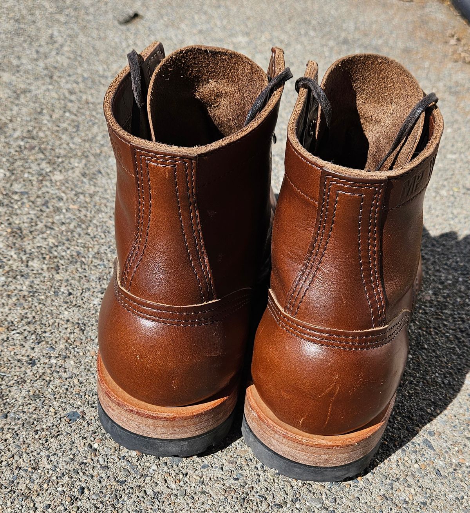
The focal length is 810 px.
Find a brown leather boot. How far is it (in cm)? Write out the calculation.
Pixel: (341, 267)
Endpoints: (307, 476), (378, 58)
Span in the image = sqrt((378 - 307)^2 + (476 - 58)^2) = 424 px
True span ≈ 21.8 cm
Distance from the camera = focal length * true span / span in the image = 810 * 21.8 / 424 = 41.6 cm
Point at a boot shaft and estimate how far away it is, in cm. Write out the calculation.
Pixel: (349, 202)
Endpoints: (332, 328), (373, 57)
Span in the image = sqrt((373 - 332)^2 + (328 - 57)^2) = 274 px
True span ≈ 13.6 cm
Distance from the camera = focal length * true span / span in the image = 810 * 13.6 / 274 = 40.2 cm
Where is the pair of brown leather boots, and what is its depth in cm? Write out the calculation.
Pixel: (232, 255)
Endpoints: (254, 452), (282, 51)
Span in the image = sqrt((282 - 254)^2 + (452 - 51)^2) = 402 px
True span ≈ 20.8 cm
Distance from the camera = focal length * true span / span in the image = 810 * 20.8 / 402 = 41.9 cm
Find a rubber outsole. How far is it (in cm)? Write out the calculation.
Pixel: (300, 467)
Endpoints: (246, 444), (358, 473)
Span in the image = sqrt((358 - 246)^2 + (473 - 444)^2) = 116 px
True span ≈ 6.3 cm
Distance from the camera = focal length * true span / span in the image = 810 * 6.3 / 116 = 44.0 cm
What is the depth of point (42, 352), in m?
0.52
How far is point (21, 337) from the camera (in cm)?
52.4
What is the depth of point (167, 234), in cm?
39.7
